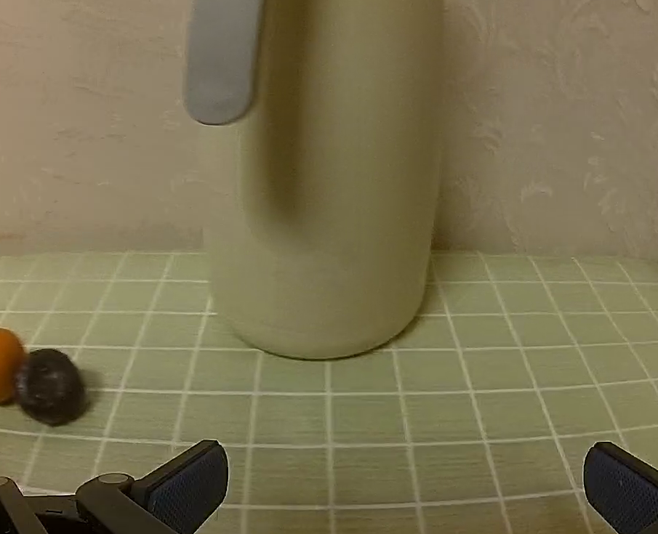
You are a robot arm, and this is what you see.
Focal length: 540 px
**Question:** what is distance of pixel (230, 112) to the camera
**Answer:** 18.0cm

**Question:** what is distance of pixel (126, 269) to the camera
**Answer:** 37.4cm

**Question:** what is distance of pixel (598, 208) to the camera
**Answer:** 39.8cm

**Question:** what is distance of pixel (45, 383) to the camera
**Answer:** 24.8cm

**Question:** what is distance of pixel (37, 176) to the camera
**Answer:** 38.5cm

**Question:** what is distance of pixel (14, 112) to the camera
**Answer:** 35.8cm

